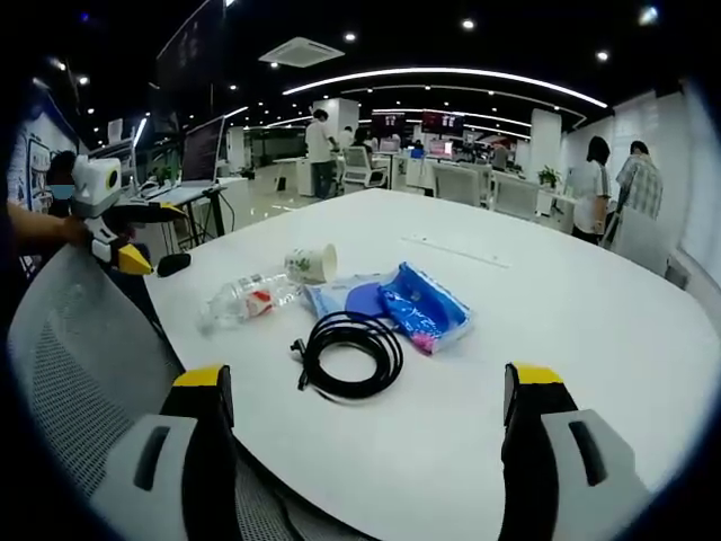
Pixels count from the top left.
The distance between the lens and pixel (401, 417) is 20.9 cm.
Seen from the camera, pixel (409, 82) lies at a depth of 424.5 cm.
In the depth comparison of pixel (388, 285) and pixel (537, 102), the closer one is pixel (388, 285).
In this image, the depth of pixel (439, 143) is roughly 301.2 cm.
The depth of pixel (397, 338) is 31.7 cm.
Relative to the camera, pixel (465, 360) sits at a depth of 27.7 cm.
